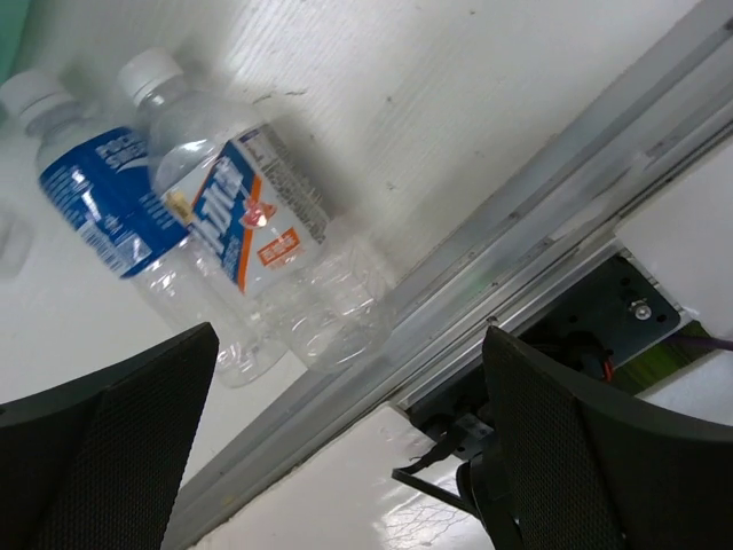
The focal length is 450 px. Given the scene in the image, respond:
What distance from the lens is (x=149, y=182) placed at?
9.74 inches

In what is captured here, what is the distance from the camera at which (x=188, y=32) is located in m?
0.25

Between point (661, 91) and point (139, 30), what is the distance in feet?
0.97

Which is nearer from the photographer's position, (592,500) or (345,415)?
(592,500)

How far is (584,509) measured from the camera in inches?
3.07

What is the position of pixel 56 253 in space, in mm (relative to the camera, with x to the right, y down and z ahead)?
(-228, -21, 326)

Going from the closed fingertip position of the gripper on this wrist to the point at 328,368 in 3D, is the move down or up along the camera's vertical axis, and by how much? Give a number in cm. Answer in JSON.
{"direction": "down", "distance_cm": 3.7}

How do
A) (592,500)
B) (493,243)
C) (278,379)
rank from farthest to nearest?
(278,379)
(493,243)
(592,500)

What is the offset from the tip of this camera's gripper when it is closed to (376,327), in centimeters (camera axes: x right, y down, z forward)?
(1.2, 1.0, 12.0)

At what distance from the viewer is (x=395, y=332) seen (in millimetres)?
341

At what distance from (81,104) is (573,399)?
0.31 m

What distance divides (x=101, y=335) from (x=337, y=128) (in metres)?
0.26

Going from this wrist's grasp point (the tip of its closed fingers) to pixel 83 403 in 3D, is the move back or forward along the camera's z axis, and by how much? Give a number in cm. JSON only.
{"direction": "back", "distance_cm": 6.8}

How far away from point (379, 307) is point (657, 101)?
0.20 meters

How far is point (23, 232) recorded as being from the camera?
12.59 inches

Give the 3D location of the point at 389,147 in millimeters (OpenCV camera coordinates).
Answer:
(14, -80, 267)

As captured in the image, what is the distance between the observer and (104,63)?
26.0 cm

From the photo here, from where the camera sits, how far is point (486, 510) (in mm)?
223

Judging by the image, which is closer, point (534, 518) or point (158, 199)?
point (534, 518)

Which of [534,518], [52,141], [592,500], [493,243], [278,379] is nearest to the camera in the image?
[592,500]

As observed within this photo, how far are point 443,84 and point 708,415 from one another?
0.31 m

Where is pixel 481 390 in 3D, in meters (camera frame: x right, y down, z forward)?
(0.088, 0.083, 0.344)

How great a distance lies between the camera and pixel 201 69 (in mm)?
257

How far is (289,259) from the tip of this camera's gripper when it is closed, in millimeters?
99

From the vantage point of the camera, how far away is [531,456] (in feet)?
0.34

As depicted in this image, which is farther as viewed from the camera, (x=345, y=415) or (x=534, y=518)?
(x=345, y=415)

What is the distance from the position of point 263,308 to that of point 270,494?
25.3 centimetres
